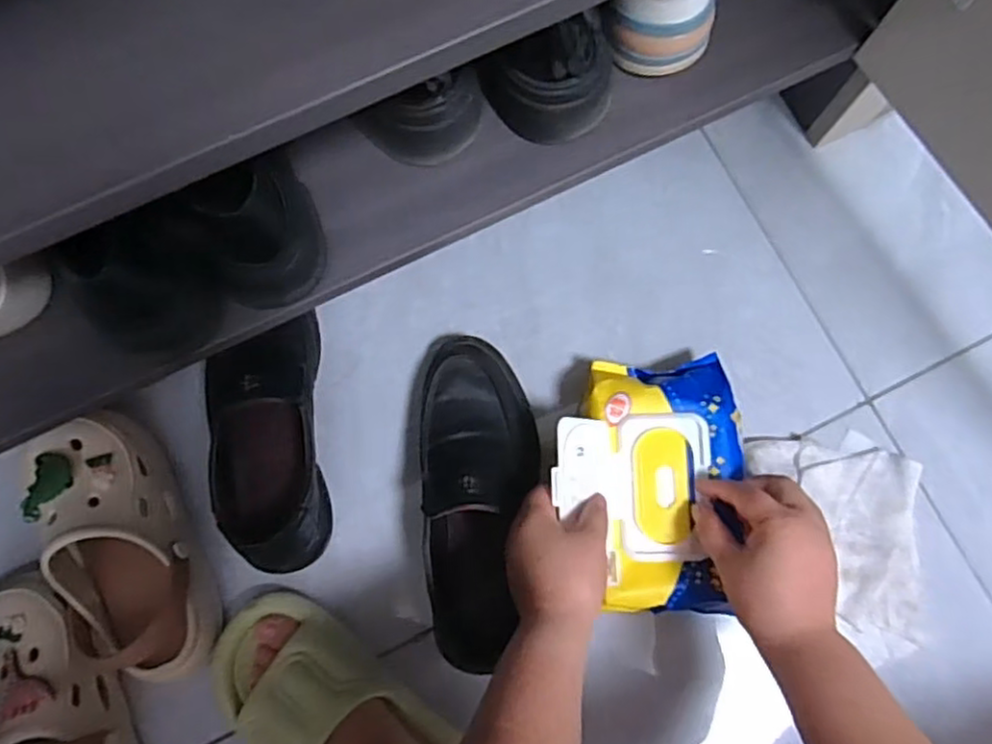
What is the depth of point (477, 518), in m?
0.53
